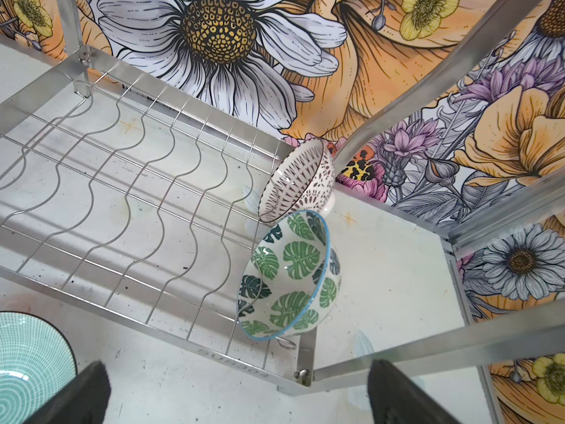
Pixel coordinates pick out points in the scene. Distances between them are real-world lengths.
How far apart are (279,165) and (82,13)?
353mm

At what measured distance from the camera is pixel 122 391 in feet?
0.698

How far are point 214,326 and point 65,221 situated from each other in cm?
19.8

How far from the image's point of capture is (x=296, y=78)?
0.411m

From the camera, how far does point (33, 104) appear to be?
263 millimetres

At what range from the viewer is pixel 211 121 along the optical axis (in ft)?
1.231

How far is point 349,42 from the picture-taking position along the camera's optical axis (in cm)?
37.6

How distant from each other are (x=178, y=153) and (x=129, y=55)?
0.172m

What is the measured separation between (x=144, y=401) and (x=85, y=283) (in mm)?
121

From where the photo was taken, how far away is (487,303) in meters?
0.543

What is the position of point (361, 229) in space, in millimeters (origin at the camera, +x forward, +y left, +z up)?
(476, -128, -30)

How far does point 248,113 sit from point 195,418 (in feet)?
1.331

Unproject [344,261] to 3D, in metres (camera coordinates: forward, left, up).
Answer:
(0.419, -0.088, -0.071)

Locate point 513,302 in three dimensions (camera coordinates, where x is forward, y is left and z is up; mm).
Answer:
(510, -378, -142)

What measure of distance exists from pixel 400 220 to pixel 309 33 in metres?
0.340

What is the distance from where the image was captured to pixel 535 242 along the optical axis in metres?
0.518

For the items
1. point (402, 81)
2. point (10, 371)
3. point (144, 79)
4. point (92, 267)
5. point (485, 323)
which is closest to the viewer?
point (485, 323)

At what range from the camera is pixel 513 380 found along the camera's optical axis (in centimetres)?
46.7

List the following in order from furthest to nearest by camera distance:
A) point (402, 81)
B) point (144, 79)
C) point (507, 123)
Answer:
point (507, 123) → point (402, 81) → point (144, 79)

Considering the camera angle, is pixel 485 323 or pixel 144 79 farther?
pixel 144 79

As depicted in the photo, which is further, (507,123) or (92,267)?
(507,123)

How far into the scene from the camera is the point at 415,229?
1.792 ft

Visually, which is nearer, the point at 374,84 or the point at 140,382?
the point at 140,382
